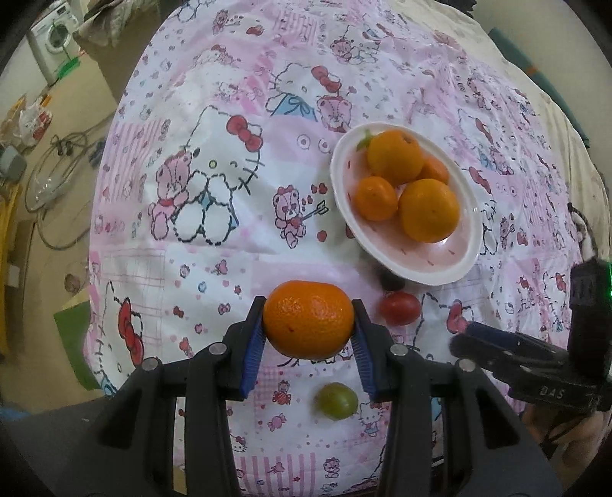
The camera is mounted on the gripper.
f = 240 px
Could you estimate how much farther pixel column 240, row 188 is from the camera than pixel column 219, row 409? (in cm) 13.7 cm.
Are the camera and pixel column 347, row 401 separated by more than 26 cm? No.
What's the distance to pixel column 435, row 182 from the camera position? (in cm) 19.5 cm.
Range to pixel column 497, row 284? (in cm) 22.7 cm.
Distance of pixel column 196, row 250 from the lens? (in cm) 16.6 cm.
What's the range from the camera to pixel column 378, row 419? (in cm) 16.0 cm.
